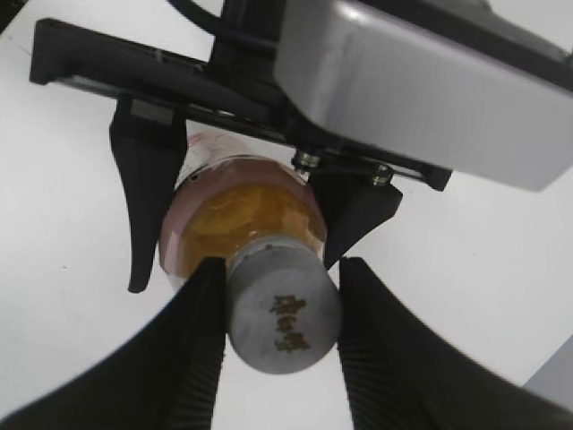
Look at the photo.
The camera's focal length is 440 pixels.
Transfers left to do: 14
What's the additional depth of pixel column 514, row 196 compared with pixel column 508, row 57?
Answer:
The depth gap between pixel column 508, row 57 and the farther pixel column 514, row 196 is 322 mm.
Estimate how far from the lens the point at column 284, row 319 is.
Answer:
In camera coordinates, the point at column 284, row 319 has a depth of 100 mm.
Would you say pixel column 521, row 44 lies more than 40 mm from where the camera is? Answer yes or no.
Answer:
Yes
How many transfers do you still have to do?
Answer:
I still have 14 transfers to do.
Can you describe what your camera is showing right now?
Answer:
My dark gripper fingers are on either side of a grey rounded object with brownish markings, while a grey and black mechanical device with black fingers is around a pinkish, orange-centred round object over a white surface.
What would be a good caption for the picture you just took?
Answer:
Two sets of gripper fingers meet around round objects above a white surface.
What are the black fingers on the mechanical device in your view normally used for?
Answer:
They are normally used for gripping and holding objects.
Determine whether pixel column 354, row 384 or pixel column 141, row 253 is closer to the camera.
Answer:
Depth-wise, of pixel column 354, row 384 and pixel column 141, row 253, the nearer is pixel column 354, row 384.
